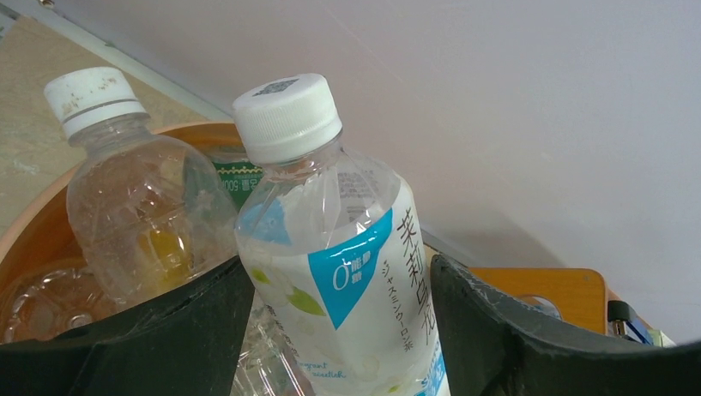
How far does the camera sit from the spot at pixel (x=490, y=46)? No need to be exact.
About 28 cm.
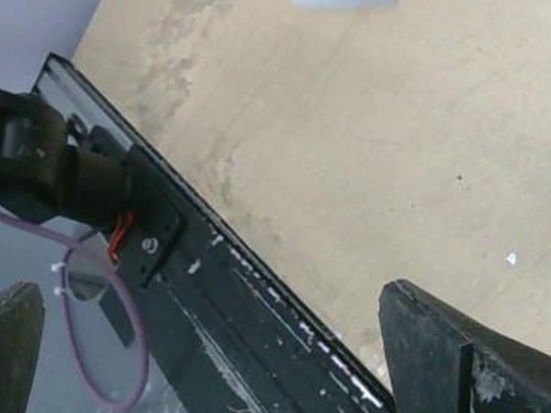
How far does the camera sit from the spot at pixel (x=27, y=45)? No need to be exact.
About 76 cm.
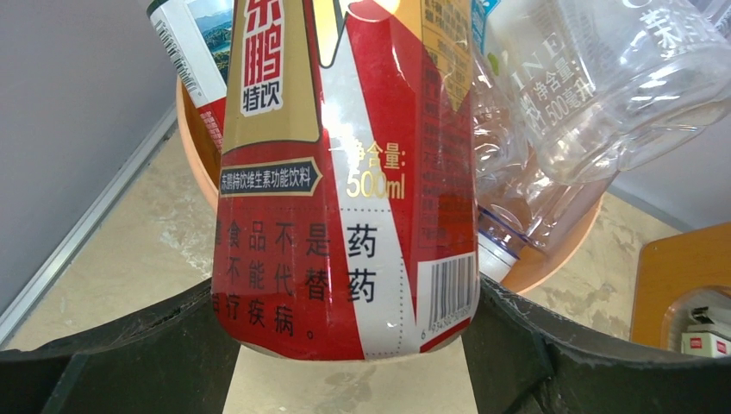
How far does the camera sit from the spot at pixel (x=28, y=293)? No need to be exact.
About 33 cm.
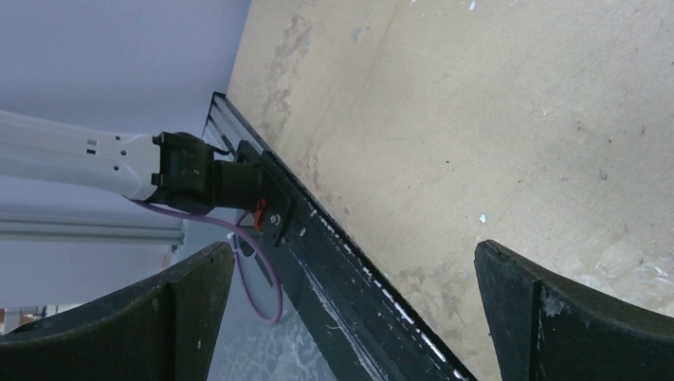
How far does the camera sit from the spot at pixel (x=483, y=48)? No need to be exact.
About 30 cm.
